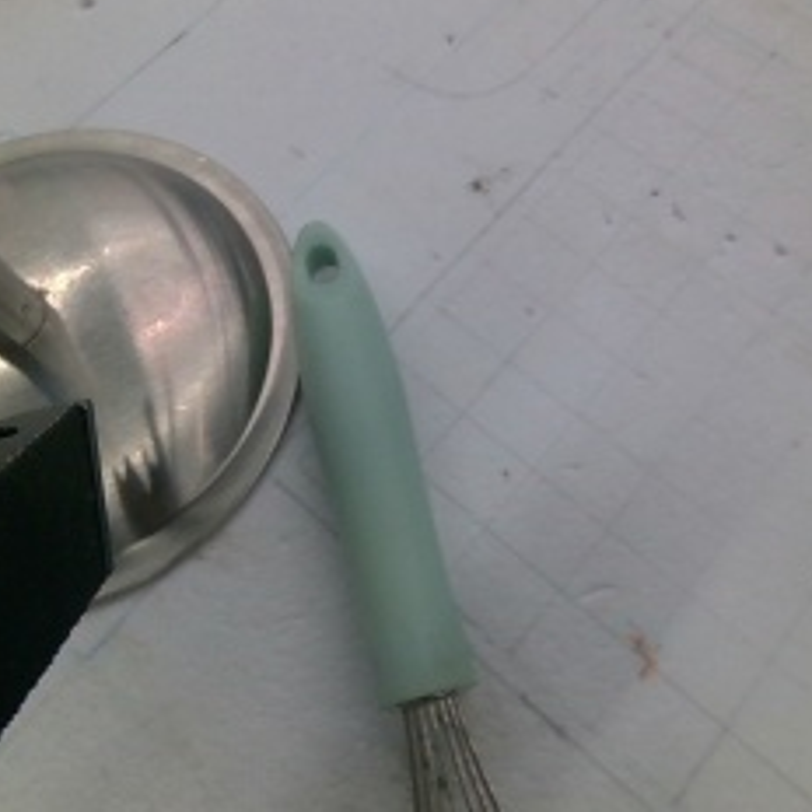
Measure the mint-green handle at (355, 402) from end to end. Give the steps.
Physical size ~ 12.3 cm
Opposite edges: (310, 225), (430, 693)
Size in pixels = sqrt((430 - 310)**2 + (693 - 225)**2) = 483 px
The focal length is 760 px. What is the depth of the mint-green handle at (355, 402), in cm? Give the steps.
Distance from the camera = focal length * physical size / size in pixels = 760 * 12.3 / 483 = 19.4 cm
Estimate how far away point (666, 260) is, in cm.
21.7
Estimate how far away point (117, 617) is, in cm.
18.8
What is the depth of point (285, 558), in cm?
19.2
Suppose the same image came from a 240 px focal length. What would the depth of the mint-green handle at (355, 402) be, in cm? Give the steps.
Distance from the camera = focal length * physical size / size in pixels = 240 * 12.3 / 483 = 6.1 cm
